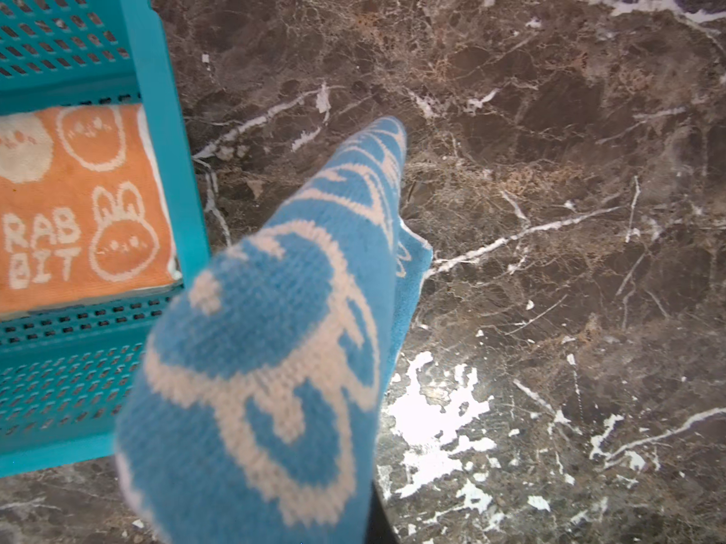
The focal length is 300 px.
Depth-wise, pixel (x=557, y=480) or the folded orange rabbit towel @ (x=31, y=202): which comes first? The folded orange rabbit towel @ (x=31, y=202)
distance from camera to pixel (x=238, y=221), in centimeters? 24.9 centimeters
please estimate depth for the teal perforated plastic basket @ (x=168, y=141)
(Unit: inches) 5.5 inches
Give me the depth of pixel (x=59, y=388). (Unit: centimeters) 19.0 centimeters
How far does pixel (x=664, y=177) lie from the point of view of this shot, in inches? 12.2 inches
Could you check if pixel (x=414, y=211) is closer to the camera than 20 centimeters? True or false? False
